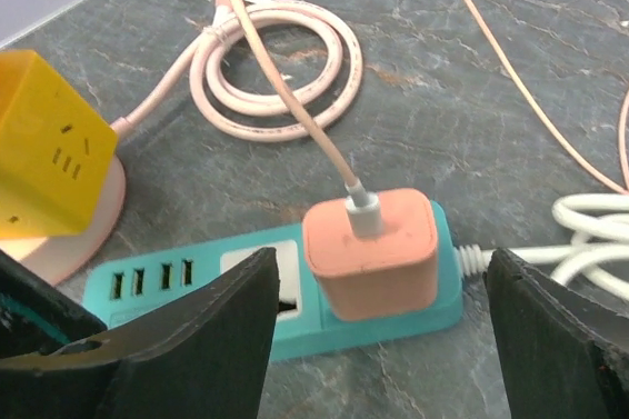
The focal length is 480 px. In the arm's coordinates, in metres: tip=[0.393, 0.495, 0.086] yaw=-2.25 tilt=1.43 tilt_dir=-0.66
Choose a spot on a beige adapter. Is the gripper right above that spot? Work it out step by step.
Beige adapter: pixel (375, 272)
Going straight down, the gripper lands at: (382, 256)
Offset right in the image ≈ -0.003 m
Offset up in the image ≈ -0.004 m
Image right, in the arm's axes = (cos(yaw), sin(yaw)) = (cos(-2.25), sin(-2.25)) = (-0.628, -0.778)
Image up, in the arm's axes = (-sin(yaw), cos(yaw)) = (0.778, -0.628)
Move = offset right × image right + offset up × image up = -0.003 × (-0.628, -0.778) + (-0.004) × (0.778, -0.628) = (-0.001, 0.005) m
Target = tip + move = (0.393, 0.495) + (-0.001, 0.005) = (0.392, 0.500) m
Length of the move = √((-0.001)² + 0.005²) = 0.005 m
Lined up (within 0.02 m)? 0.005 < 0.02, so yes
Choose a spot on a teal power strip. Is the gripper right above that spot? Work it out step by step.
Teal power strip: pixel (132, 285)
Going straight down, the gripper lands at: (382, 256)
Offset right in the image ≈ -0.112 m
Offset up in the image ≈ 0.012 m (as if seen from straight overhead; perspective puts the point's pixel below the landing spot)
Image right, in the arm's axes = (cos(yaw), sin(yaw)) = (cos(-2.25), sin(-2.25)) = (-0.628, -0.778)
Image up, in the arm's axes = (-sin(yaw), cos(yaw)) = (0.778, -0.628)
Move = offset right × image right + offset up × image up = -0.112 × (-0.628, -0.778) + 0.012 × (0.778, -0.628) = (0.080, 0.080) m
Target = tip + move = (0.393, 0.495) + (0.080, 0.080) = (0.473, 0.575) m
Length of the move = √(0.080² + 0.080²) = 0.113 m
Lined up (within 0.02 m)? 0.113 ≥ 0.02, so no
